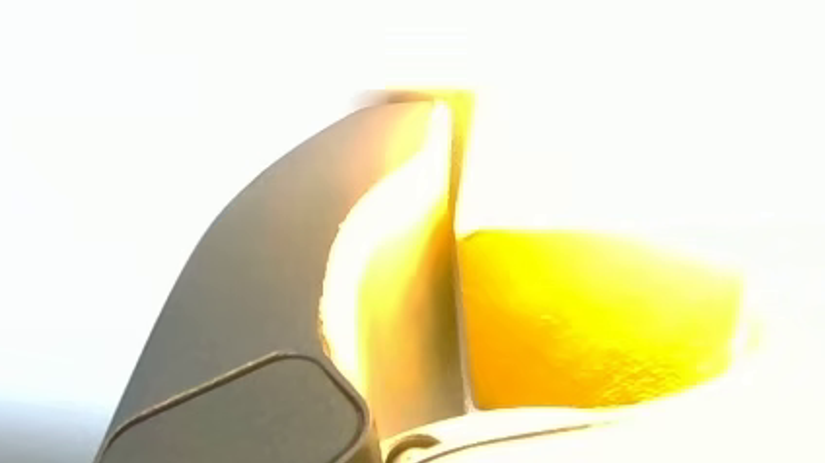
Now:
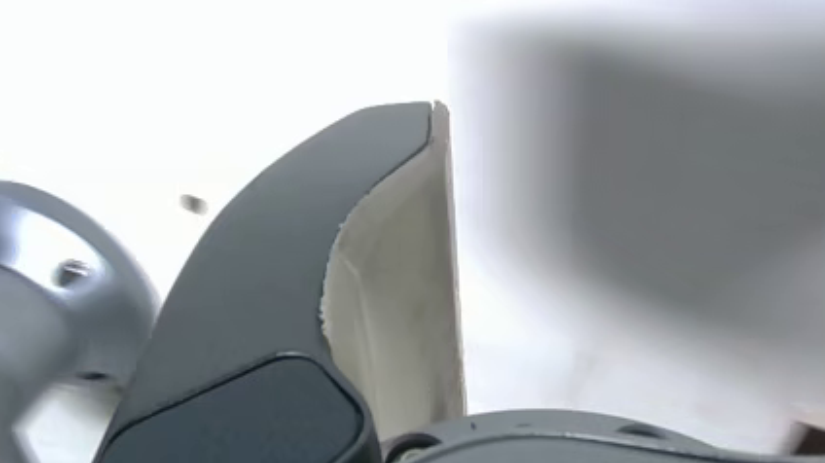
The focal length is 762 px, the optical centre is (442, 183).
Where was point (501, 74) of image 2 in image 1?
out of view
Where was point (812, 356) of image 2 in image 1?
out of view
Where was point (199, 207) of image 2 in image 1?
out of view
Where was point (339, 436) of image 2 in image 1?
on the gripper
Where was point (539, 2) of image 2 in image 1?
out of view
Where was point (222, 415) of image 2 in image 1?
on the gripper
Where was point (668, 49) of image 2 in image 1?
out of view
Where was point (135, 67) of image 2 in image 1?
out of view
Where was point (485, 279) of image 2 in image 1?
out of view
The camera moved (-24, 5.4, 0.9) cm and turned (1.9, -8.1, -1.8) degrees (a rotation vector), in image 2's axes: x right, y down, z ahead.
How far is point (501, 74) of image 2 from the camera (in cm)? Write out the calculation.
Match in image 1: out of view, so can't triangulate
Estimated depth ≈ 22.6 cm
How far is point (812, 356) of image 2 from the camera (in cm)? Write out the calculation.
Match in image 1: out of view, so can't triangulate
Estimated depth ≈ 25.2 cm
